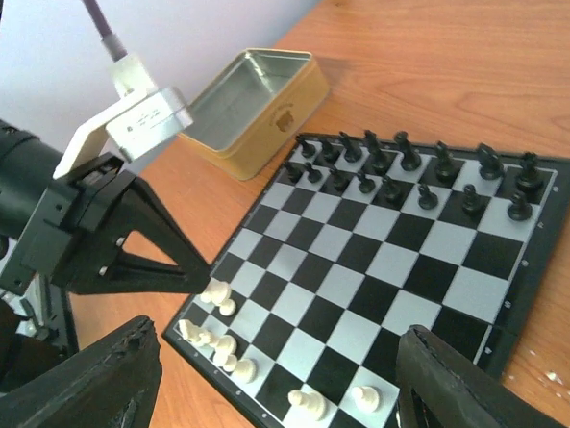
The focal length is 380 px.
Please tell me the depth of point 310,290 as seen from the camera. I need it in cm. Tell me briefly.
Seen from the camera, point 310,290 lies at a depth of 32.3cm.
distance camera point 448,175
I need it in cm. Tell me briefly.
The depth of point 448,175 is 31.8cm.
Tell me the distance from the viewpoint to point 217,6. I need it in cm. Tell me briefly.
Point 217,6 lies at roughly 66.6cm from the camera.
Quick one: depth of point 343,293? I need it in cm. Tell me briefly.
Looking through the camera, point 343,293 is about 30.6cm away.
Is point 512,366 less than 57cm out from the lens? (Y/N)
Y
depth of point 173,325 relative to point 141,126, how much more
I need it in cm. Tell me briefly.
Relative to the camera, point 173,325 is deeper than point 141,126 by 19.6cm.
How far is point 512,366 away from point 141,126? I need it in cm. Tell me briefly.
The straight-line distance between point 512,366 and point 141,126 is 26.1cm.
